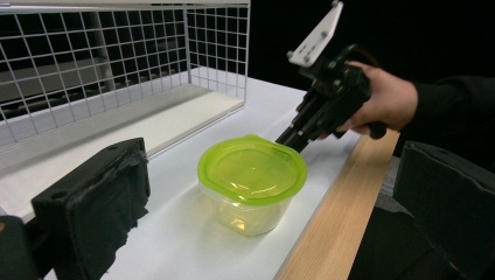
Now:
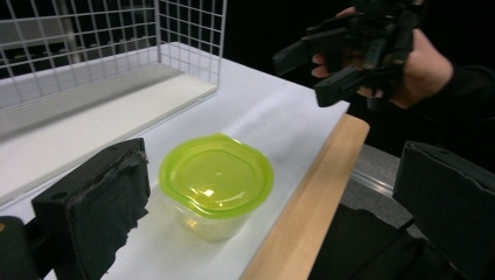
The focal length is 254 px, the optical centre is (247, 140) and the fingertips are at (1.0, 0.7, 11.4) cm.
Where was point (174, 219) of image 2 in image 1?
[213, 216]
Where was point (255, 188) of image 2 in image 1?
[289, 179]
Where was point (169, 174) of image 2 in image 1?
[207, 170]
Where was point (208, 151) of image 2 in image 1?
[241, 150]
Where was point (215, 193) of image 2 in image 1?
[252, 184]
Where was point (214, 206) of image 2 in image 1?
[252, 196]
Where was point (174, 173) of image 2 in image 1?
[212, 169]
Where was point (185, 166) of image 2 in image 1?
[221, 163]
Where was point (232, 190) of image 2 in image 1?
[268, 182]
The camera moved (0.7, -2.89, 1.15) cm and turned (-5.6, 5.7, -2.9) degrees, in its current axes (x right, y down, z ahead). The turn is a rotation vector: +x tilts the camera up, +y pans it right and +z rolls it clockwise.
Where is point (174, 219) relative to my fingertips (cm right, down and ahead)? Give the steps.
In image 1: (213, 216)
Lens distortion: small
Without the rotation = (213, 216) rotated by (5.6, -5.7, 2.9) degrees = (185, 188)
Shift in y = 188 - 219 = -31 px
Pixels from centre = 188 - 140 = 48 px
Depth = (focal length · move down - pixels from centre · move ahead) / shift = (254 · (-2.89) - 48 · 1.15) / (-31) = (-734.06 - 55.2) / (-31) = -789.26 / (-31) = 25.5 cm
Right of the camera = (x - centre x) · depth / focal length = (174 - 247) · 25.5 / 254 = -7.3 cm
Down from the camera = (y - centre y) · depth / focal length = (219 - 140) · 25.5 / 254 = 7.9 cm
Offset = (right, down, depth) - fingertips = (-7.3, 7.9, 25.5) - (1.0, 0.7, 11.4) = (-8.3, 7.2, 14.1) cm
Would closing now pinch that exact spot? no
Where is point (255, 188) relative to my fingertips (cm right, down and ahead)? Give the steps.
In image 1: (289, 179)
Lens distortion: small
Without the rotation = (289, 179) rotated by (5.6, -5.7, 2.9) degrees = (262, 155)
Shift in y = 155 - 188 = -33 px
Pixels from centre = 155 - 140 = 15 px
Depth = (focal length · move down - pixels from centre · move ahead) / shift = (254 · (-2.89) - 15 · 1.15) / (-33) = (-734.06 - 17.25) / (-33) = -751.31 / (-33) = 22.8 cm
Right of the camera = (x - centre x) · depth / focal length = (255 - 247) · 22.8 / 254 = 0.7 cm
Down from the camera = (y - centre y) · depth / focal length = (188 - 140) · 22.8 / 254 = 4.3 cm
Offset = (right, down, depth) - fingertips = (0.7, 4.3, 22.8) - (1.0, 0.7, 11.4) = (-0.3, 3.6, 11.4) cm
Would closing now pinch that exact spot? no
